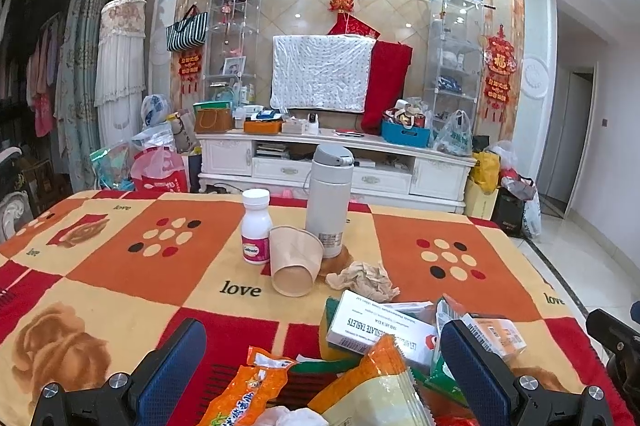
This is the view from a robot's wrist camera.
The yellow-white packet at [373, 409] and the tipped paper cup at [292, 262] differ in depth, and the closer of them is the yellow-white packet.
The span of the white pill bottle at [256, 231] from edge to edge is 1.9 inches.
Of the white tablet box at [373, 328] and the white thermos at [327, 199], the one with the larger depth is the white thermos.
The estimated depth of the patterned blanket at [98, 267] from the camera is 14.9 inches.
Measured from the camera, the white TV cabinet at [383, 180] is 71.2 inches away.
